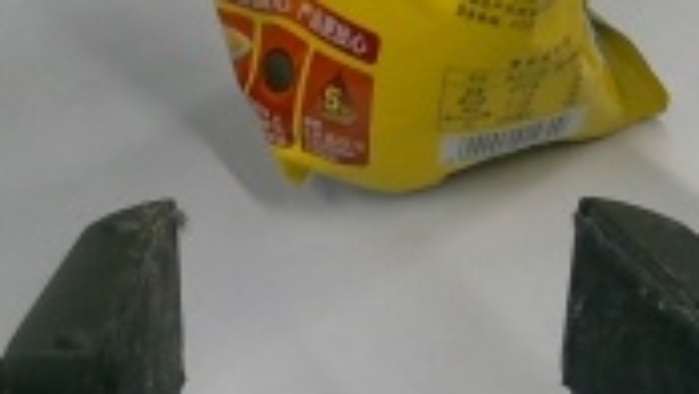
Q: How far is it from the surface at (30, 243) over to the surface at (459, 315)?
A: 11.3 centimeters
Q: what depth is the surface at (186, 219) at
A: 22.1 centimeters
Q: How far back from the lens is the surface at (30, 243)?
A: 22.4 centimeters
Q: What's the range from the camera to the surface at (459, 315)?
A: 19.1 centimeters
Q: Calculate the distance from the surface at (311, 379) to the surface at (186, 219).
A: 5.9 centimeters
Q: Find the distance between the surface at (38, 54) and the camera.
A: 27.5 centimeters
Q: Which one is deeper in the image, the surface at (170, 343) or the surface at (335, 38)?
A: the surface at (335, 38)
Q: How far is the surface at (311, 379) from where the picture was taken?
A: 18.6 centimeters
